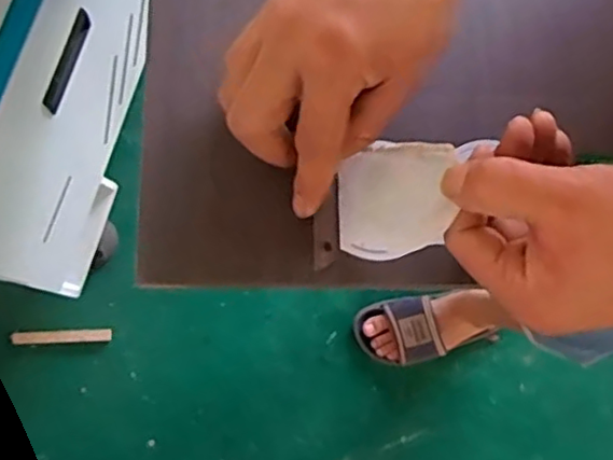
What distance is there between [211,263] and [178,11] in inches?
5.47

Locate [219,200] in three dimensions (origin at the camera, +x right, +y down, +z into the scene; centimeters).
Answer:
(-4.7, -1.6, 36.5)

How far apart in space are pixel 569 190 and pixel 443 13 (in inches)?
3.74

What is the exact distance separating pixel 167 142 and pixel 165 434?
3.038 ft

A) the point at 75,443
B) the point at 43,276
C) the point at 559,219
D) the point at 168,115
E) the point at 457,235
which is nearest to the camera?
the point at 559,219

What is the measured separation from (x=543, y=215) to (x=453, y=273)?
78 mm

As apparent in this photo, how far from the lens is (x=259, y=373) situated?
1229 mm

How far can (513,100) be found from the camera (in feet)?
1.218

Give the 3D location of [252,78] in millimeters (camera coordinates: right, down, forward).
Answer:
(-25, -69, 310)

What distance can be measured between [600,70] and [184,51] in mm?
228

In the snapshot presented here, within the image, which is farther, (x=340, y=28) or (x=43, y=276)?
(x=43, y=276)

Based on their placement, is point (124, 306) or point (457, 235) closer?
point (457, 235)

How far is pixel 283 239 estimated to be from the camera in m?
0.363

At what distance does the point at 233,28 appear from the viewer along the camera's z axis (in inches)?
14.96

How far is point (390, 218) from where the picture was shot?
34.4 centimetres

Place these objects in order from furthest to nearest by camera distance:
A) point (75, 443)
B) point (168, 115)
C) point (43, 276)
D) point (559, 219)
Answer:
point (75, 443)
point (43, 276)
point (168, 115)
point (559, 219)

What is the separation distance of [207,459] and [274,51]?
3.321 feet

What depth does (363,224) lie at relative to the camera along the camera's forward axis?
0.351 meters

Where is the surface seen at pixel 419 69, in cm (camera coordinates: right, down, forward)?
(5.3, -7.5, 31.8)

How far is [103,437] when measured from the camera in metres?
1.185

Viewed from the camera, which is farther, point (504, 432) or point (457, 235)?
point (504, 432)

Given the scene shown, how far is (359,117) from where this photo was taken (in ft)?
1.066

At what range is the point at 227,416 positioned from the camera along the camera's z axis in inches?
47.28
